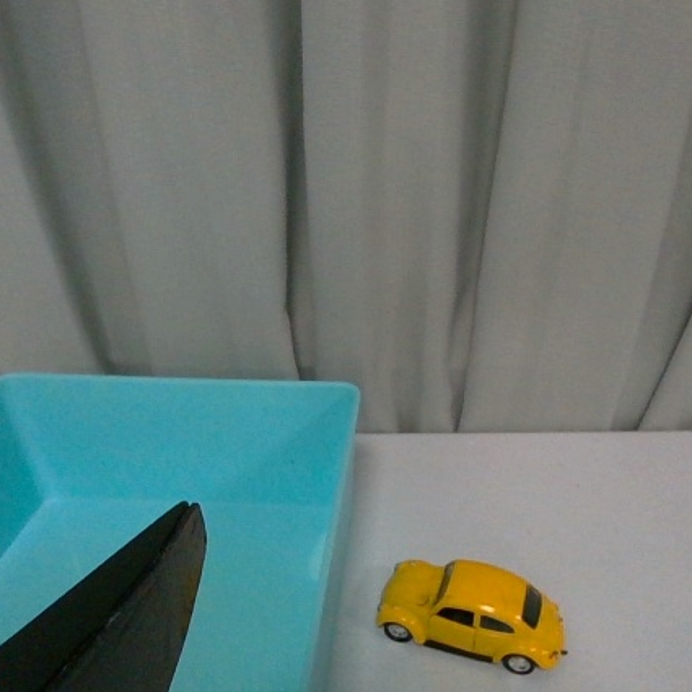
Does a leftward nudge carry the toy away from the centre or toward the centre of the image?
Options: away from the centre | toward the centre
toward the centre
Suppose someone pokes the toy so it slides right in the picture; does it go away from the centre or toward the centre of the frame?
Options: away from the centre | toward the centre
away from the centre
